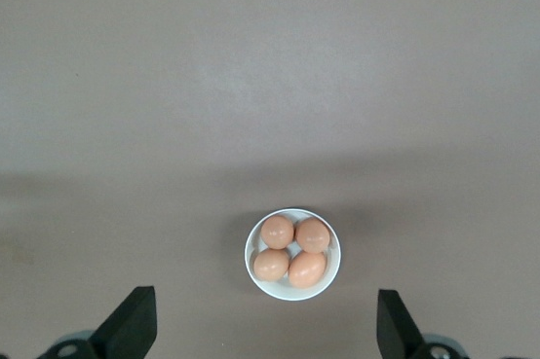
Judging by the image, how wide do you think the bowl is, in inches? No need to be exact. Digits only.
5

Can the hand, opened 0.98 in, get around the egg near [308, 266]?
Nope

